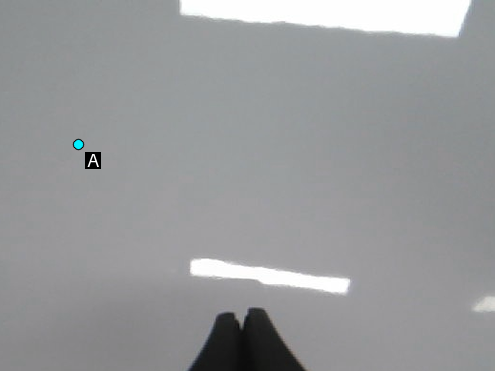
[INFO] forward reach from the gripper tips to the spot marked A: 10.7 cm
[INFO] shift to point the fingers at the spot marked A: 7.1 cm left; 2.9 cm up
